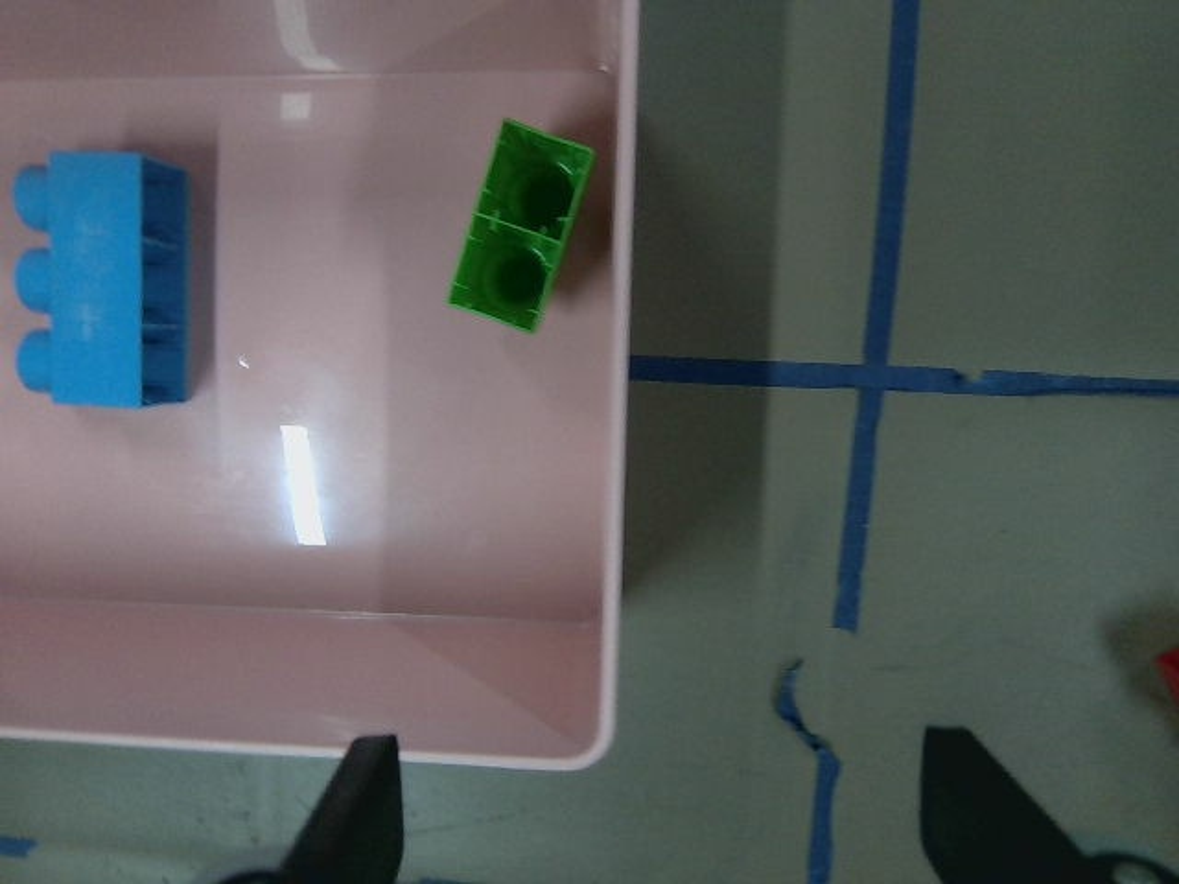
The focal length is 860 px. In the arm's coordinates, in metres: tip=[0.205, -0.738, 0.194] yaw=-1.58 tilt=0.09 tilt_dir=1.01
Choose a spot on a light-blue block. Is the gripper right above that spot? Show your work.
Light-blue block: pixel (107, 280)
Where the gripper would land: (661, 552)
Gap right in the picture ~ -0.203 m
Gap up in the picture ~ 0.112 m
Picture right, in the arm's axes = (cos(yaw), sin(yaw)) = (cos(-1.58), sin(-1.58)) = (-0.009, -1.000)
Picture up, in the arm's axes = (-sin(yaw), cos(yaw)) = (1.000, -0.009)
Move = gap right * picture right + gap up * picture up = -0.203 * (-0.009, -1.000) + 0.112 * (1.000, -0.009) = (0.114, 0.202) m
Goal = tip + move = (0.205, -0.738) + (0.114, 0.202) = (0.319, -0.536) m
Length of the move = sqrt(0.114**2 + 0.202**2) = 0.232 m
Lined up (within 0.02 m)? 0.232 >= 0.02, so no
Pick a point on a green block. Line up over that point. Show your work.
Green block: pixel (538, 174)
Where the gripper would land: (661, 552)
Gap right in the picture ~ -0.041 m
Gap up in the picture ~ 0.146 m
Picture right, in the arm's axes = (cos(yaw), sin(yaw)) = (cos(-1.58), sin(-1.58)) = (-0.009, -1.000)
Picture up, in the arm's axes = (-sin(yaw), cos(yaw)) = (1.000, -0.009)
Move = gap right * picture right + gap up * picture up = -0.041 * (-0.009, -1.000) + 0.146 * (1.000, -0.009) = (0.146, 0.040) m
Goal = tip + move = (0.205, -0.738) + (0.146, 0.040) = (0.351, -0.698) m
Length of the move = sqrt(0.146**2 + 0.040**2) = 0.151 m
Lined up already (within 0.02 m)? 0.151 >= 0.02, so no
